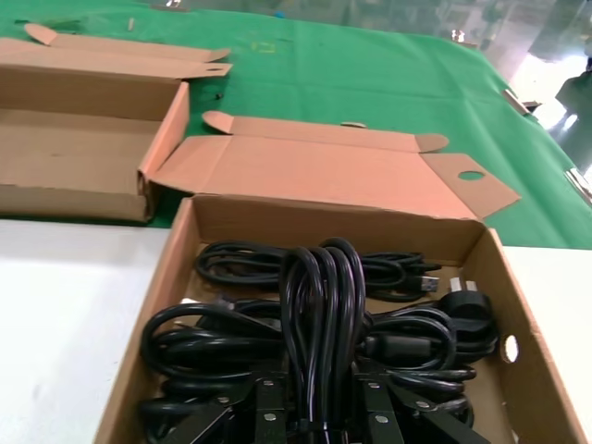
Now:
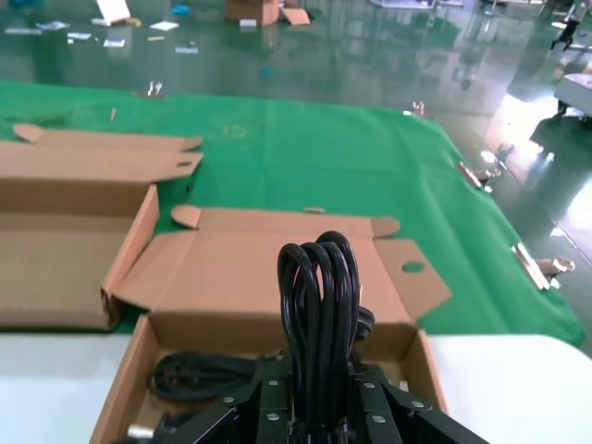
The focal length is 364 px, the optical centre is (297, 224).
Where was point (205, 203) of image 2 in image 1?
[238, 112]
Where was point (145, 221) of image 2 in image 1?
[178, 116]
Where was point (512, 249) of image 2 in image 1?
[566, 173]
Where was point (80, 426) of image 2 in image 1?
[122, 310]
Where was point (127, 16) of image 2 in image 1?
out of view
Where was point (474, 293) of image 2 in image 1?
[528, 211]
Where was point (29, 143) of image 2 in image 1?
[42, 44]
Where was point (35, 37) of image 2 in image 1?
out of view
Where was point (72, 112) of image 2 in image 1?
[86, 18]
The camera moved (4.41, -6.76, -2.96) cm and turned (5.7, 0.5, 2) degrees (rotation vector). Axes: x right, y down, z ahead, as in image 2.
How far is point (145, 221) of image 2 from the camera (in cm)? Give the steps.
Match in image 1: (178, 116)
Lens distortion: small
With the camera's turn undone = (178, 116) rotated by (-5.7, -0.5, -2) degrees = (174, 158)
Disparity in y = 158 − 221 = -63 px
Pixels from centre = 158 − 224 = -66 px
Depth = (focal length × move down − pixels from centre × move ahead) / disparity = (364 × (-6.76) − (-66) × (-2.96)) / (-63) = (-2460.64 − 195.36) / (-63) = -2656 / (-63) = 42.2 cm
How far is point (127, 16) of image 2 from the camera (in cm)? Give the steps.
Match in image 1: out of view, so can't triangulate
Depth ≈ 365.0 cm
